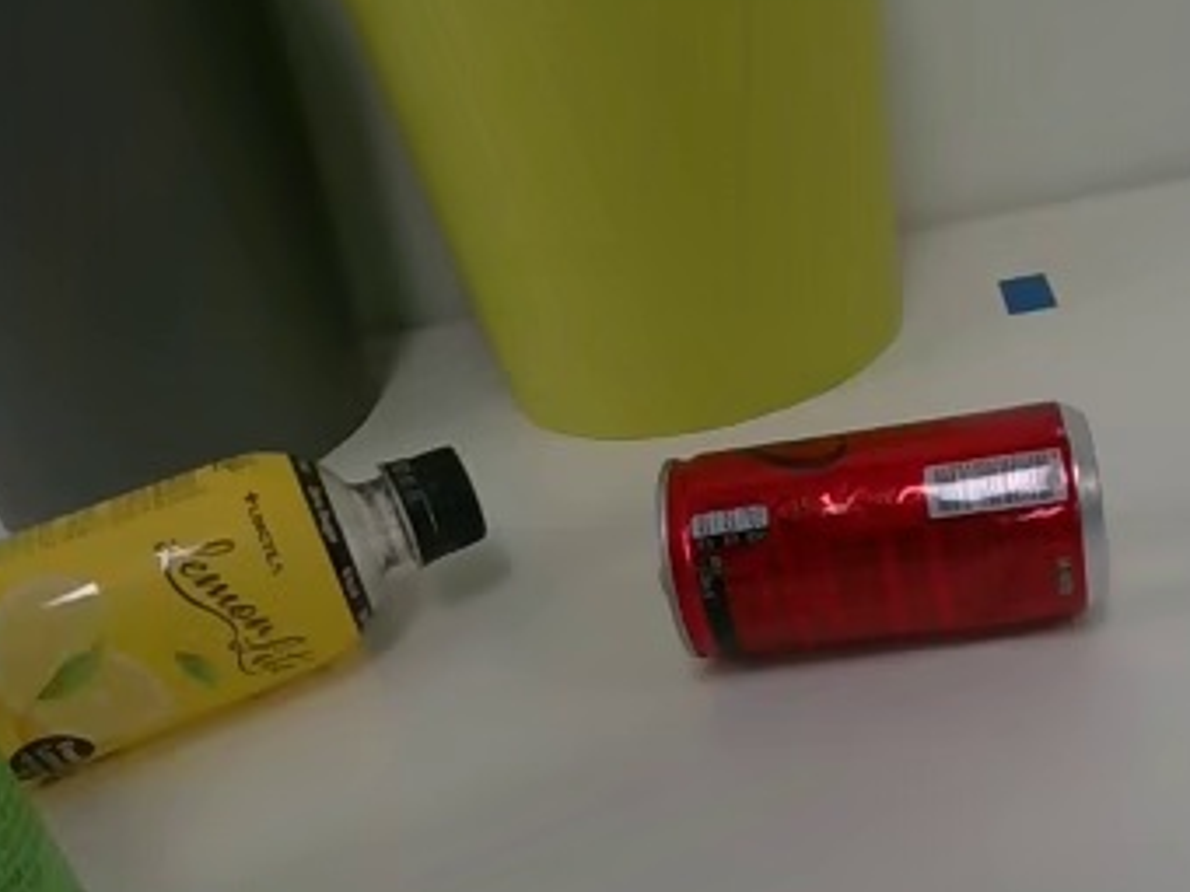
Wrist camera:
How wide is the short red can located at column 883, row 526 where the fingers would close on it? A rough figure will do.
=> 5 centimeters
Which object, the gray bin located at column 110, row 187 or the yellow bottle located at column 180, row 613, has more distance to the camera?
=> the gray bin
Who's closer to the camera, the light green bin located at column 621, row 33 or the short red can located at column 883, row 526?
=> the short red can
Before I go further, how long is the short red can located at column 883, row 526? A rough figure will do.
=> 10 centimeters
